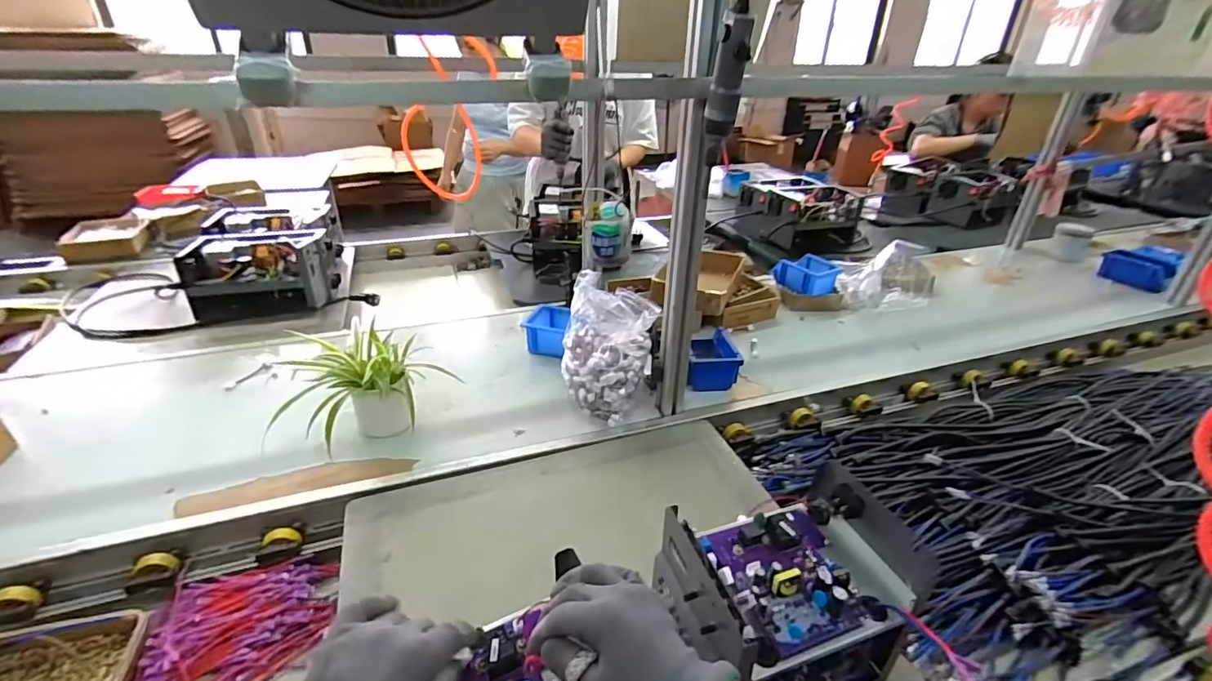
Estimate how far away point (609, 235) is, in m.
0.706
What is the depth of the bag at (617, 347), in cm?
94.3
